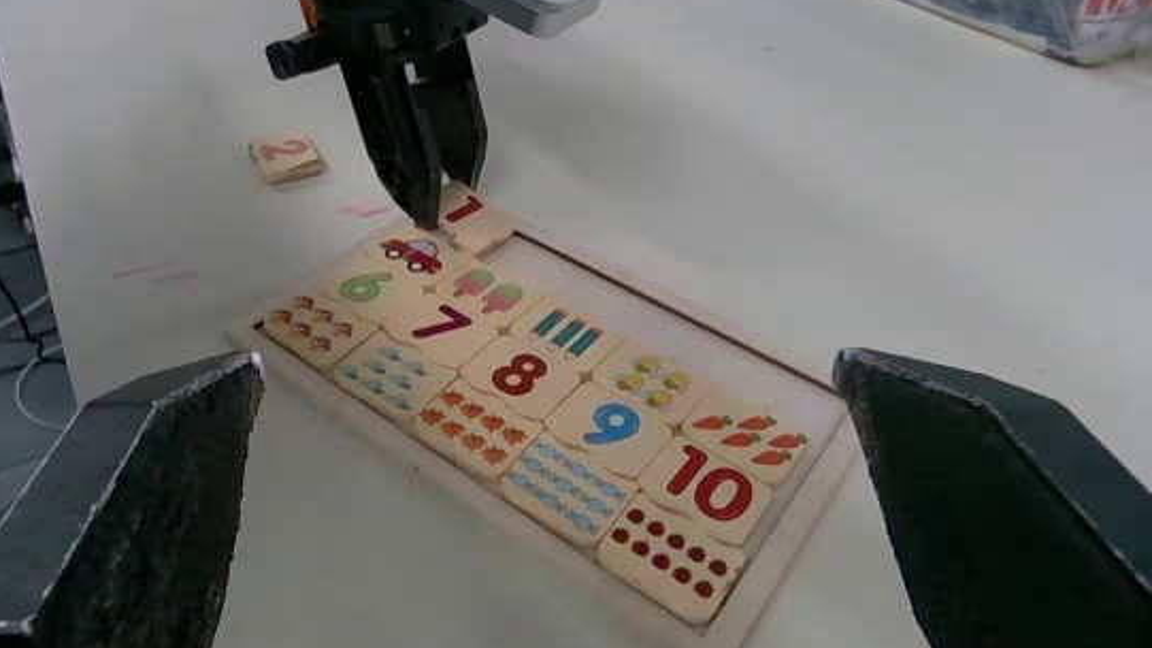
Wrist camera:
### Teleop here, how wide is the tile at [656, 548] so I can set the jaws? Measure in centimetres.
Approximately 3.5cm

